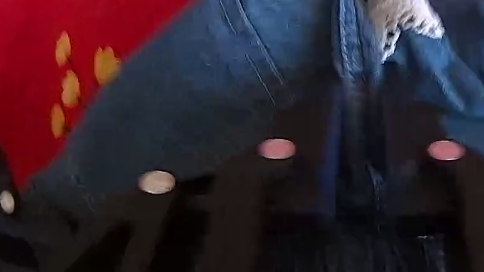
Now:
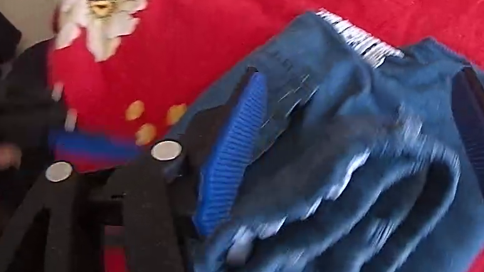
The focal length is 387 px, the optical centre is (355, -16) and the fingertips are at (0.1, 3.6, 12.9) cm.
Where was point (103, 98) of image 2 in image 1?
[38, 24]
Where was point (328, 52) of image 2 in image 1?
[320, 1]
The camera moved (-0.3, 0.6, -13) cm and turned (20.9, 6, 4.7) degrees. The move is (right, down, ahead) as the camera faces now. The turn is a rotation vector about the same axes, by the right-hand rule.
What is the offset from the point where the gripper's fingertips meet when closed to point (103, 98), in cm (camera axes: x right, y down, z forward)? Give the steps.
In image 1: (38, 24)
Lens distortion: too large to triangulate
Depth ~ 26.8 cm
Right of the camera ~ -21.4 cm
Down from the camera ~ 9.8 cm
From the fingertips = (right, down, depth) - fingertips = (-21.4, 9.8, 26.8) - (0.1, 3.6, 12.9) = (-21.5, 6.2, 13.9) cm
Would closing now pinch that exact spot? no
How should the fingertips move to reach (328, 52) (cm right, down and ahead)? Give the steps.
In image 1: (320, 1)
Lens distortion: small
Without the rotation = (320, 1) rotated by (-20.9, -6, -4.7) degrees = (281, 158)
Parallax in y = 158 - 52 = 106 px
Pixels from centre = 158 - (-16) = 174 px
Depth = (focal length * move down - pixels from centre * move ahead) / parallax = (387 * 0.6 - 174 * (-13)) / 106 = (232.2 - (-2262)) / 106 = 2494.2 / 106 = 23.5 cm
Right of the camera = (x - centre x) * depth / focal length = (328 - 355) * 23.5 / 387 = -1.6 cm
Down from the camera = (y - centre y) * depth / focal length = (52 - (-16)) * 23.5 / 387 = 4.1 cm
From the fingertips = (right, down, depth) - fingertips = (-1.6, 4.1, 23.5) - (0.1, 3.6, 12.9) = (-1.7, 0.5, 10.6) cm
Would closing now pinch that exact spot? no
